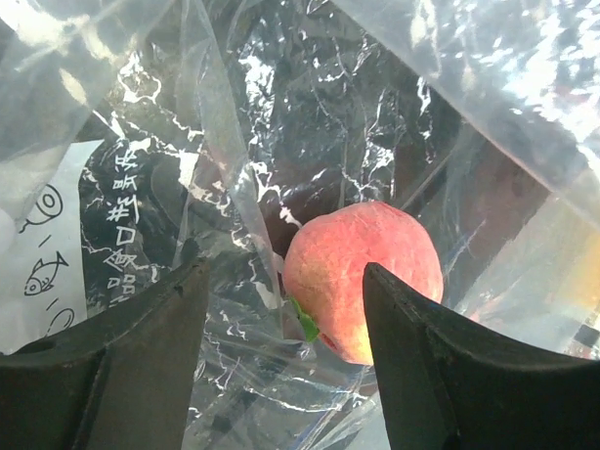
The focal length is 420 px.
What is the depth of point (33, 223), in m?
0.139
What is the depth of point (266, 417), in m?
0.255
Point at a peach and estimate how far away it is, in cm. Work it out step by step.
Location: (368, 232)
Edge pixels: (312, 319), (417, 221)
Size in the image = sqrt((417 - 312)^2 + (319 - 221)^2) = 144 px
Real size: about 6.5 cm
Distance from the camera = focal length * real size / size in the image = 420 * 6.5 / 144 = 19.0 cm
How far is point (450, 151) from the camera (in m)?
0.275
